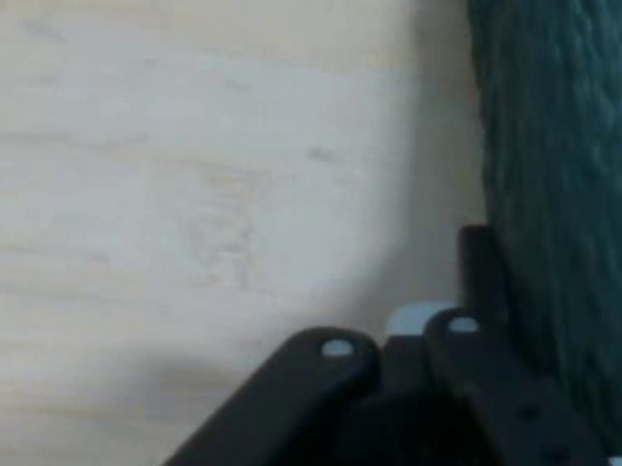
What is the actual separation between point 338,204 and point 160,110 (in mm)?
38

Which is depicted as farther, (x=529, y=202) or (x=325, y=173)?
(x=325, y=173)

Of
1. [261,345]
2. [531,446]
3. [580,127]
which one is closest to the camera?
[531,446]

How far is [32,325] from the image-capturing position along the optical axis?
192 millimetres

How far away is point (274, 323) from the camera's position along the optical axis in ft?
0.664

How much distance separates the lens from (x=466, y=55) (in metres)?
0.234

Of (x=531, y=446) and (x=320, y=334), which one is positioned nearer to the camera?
(x=531, y=446)

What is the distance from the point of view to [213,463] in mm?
122

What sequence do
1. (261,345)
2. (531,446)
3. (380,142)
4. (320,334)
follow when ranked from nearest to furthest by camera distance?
(531,446) → (320,334) → (261,345) → (380,142)

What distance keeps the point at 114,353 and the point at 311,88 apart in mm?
66

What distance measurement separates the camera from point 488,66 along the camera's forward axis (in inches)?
7.51

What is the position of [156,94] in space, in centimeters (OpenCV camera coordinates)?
(-2.9, -2.6, 21.3)

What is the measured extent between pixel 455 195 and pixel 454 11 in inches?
1.73

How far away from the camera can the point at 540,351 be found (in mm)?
161

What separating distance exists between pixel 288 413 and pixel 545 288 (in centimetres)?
5.1

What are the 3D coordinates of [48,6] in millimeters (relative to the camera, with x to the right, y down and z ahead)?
(-49, -43, 213)

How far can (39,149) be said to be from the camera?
0.203 meters

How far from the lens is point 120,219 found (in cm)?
20.2

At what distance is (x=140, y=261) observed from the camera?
20.0cm

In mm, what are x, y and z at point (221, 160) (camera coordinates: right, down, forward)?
(-17, -14, 211)

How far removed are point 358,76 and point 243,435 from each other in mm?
116

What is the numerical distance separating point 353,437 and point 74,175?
0.280ft

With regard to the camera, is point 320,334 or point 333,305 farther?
point 333,305
